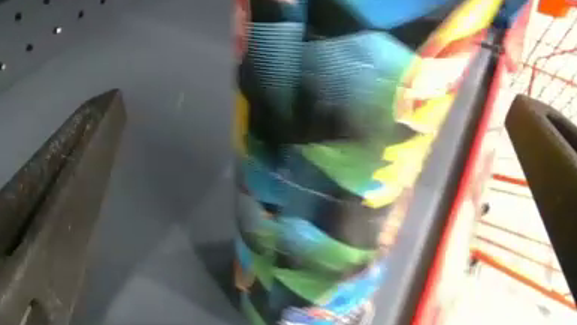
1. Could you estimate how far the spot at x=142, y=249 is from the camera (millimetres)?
roughly 239mm
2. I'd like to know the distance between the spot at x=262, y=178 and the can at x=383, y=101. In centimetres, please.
roughly 4.5cm
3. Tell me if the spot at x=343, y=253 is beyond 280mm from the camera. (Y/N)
N
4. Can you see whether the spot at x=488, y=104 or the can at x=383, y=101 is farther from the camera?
the spot at x=488, y=104
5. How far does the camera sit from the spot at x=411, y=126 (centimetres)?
roughly 11.6cm
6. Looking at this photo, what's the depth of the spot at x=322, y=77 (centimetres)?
roughly 10.2cm
